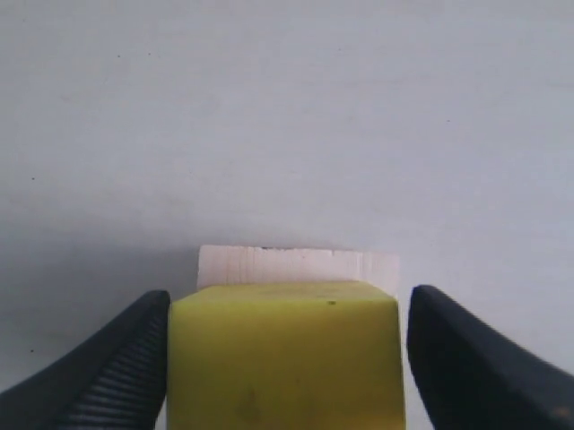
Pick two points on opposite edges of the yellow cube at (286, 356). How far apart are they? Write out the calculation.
Real size ≈ 5.3 cm
Endpoints: (169, 356), (400, 356)
Size in the image = 400 − 169 = 231 px
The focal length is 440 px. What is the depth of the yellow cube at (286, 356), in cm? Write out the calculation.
Depth = focal length × real size / size in the image = 440 × 5.3 / 231 = 10.1 cm
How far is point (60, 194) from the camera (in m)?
0.268
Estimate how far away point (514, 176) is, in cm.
25.5
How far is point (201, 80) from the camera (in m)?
0.272
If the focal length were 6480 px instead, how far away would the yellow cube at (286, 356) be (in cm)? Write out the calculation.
Depth = focal length × real size / size in the image = 6480 × 5.3 / 231 = 148.7 cm
